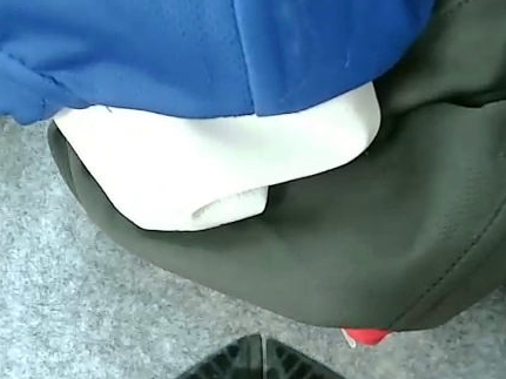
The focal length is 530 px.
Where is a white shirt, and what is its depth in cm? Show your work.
Position in the image: (213, 155)
Edge pixels: (90, 173), (364, 149)
Size in the image = sqrt((364 - 90)^2 + (173 - 149)^2) = 275 px
Physical size ≈ 8.4 cm
Distance = focal length * physical size / size in the image = 530 * 8.4 / 275 = 16.2 cm
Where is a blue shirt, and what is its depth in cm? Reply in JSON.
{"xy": [152, 35], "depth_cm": 11.7}
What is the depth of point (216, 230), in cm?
16.7
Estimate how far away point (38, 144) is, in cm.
24.1
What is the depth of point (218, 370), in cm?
11.9
